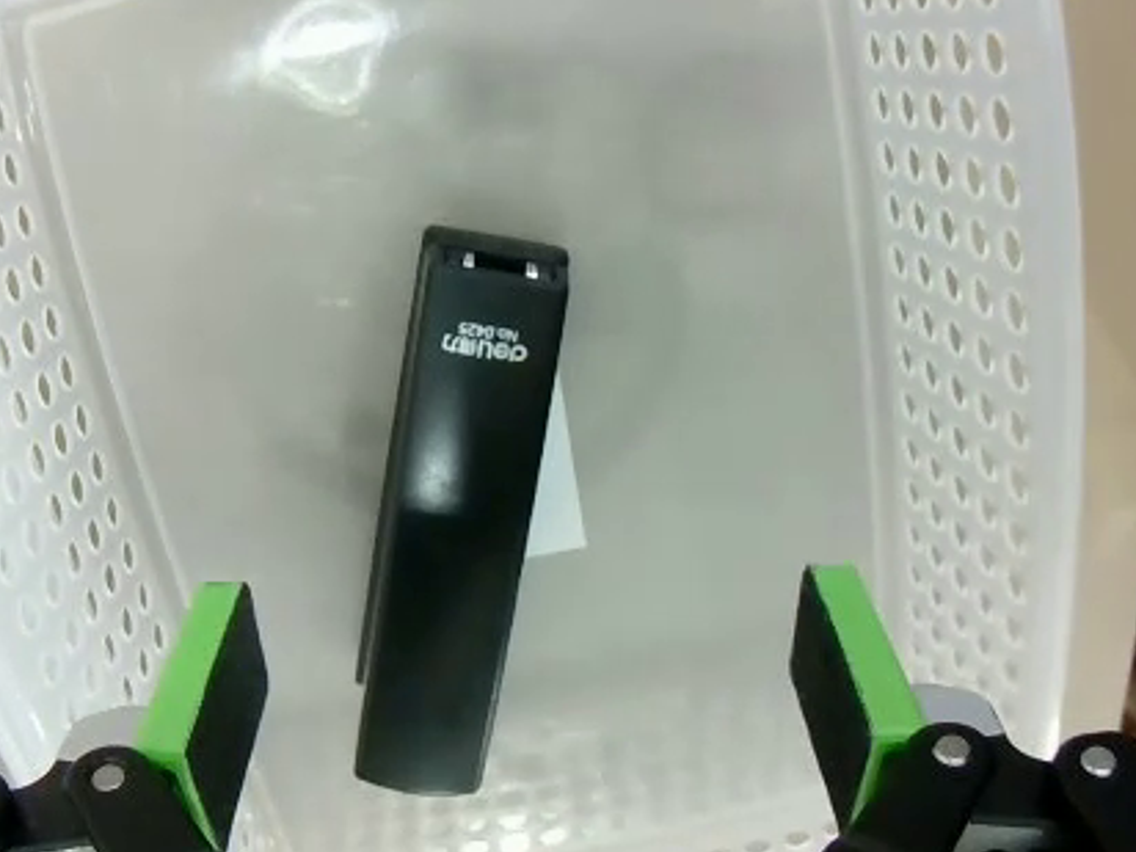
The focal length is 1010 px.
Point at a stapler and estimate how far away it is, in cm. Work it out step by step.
Location: (461, 511)
Edge pixels: (382, 503), (526, 526)
Apparent size = √((526 - 382)² + (526 - 503)²) = 146 px
Real size ≈ 2.9 cm
Depth = focal length · real size / apparent size = 1010 · 2.9 / 146 = 20.1 cm
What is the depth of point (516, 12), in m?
0.21
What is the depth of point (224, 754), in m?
0.11
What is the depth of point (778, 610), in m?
0.25
